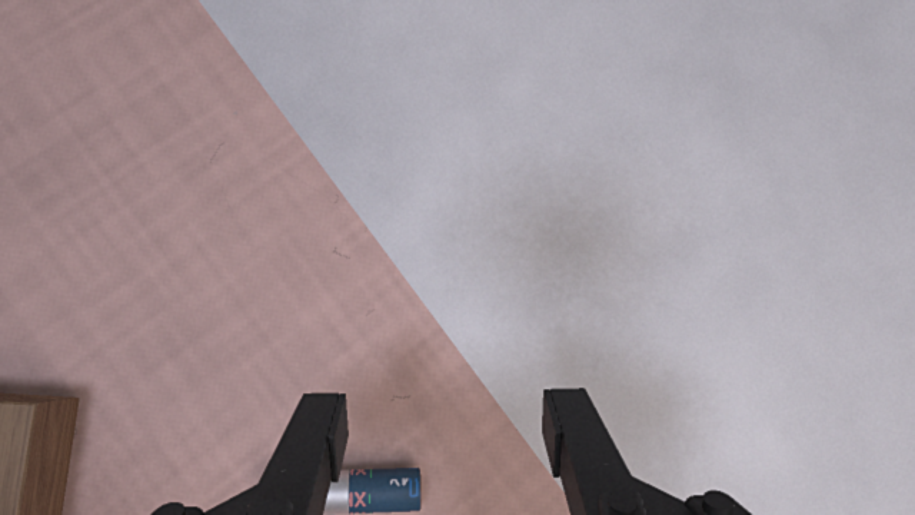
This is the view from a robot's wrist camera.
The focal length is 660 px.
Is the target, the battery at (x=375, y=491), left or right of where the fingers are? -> left
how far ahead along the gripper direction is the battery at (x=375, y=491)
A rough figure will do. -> 2 inches
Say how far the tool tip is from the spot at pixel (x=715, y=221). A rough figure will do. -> 6 inches
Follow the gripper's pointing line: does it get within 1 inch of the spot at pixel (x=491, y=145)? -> no
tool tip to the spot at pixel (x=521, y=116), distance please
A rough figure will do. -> 6 inches
